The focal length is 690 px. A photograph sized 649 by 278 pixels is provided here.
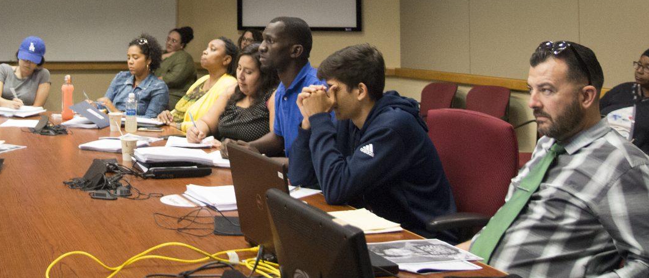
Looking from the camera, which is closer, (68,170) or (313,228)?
(313,228)

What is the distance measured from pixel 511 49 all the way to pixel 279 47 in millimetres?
3273

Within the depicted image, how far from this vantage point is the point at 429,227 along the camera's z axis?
7.00 feet

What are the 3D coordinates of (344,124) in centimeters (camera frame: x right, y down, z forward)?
(7, -5, 254)

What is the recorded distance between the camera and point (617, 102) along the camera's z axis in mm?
4541

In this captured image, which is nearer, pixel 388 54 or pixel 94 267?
pixel 94 267

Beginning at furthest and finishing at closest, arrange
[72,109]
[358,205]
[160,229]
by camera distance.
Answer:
[72,109] > [358,205] > [160,229]

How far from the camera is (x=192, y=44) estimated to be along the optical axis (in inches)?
291

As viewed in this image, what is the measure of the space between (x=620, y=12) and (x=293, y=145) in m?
3.21

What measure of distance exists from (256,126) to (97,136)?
855 millimetres

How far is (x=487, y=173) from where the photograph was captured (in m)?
2.34

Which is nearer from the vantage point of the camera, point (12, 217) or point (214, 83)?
point (12, 217)

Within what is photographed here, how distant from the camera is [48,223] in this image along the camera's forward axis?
6.29ft

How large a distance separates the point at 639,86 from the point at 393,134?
2906mm

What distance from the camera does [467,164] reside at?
240 cm

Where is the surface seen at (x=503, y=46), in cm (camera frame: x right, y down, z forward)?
(157, -81, 607)

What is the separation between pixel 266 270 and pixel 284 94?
182 cm

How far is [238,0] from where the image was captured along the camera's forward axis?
7414mm

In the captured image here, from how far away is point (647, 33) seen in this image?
4559 millimetres

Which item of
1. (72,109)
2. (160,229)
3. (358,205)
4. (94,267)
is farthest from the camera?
(72,109)

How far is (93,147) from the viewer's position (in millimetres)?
3191

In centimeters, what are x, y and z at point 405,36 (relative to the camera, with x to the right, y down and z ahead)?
(91, -115, 774)

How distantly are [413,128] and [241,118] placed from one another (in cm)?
169
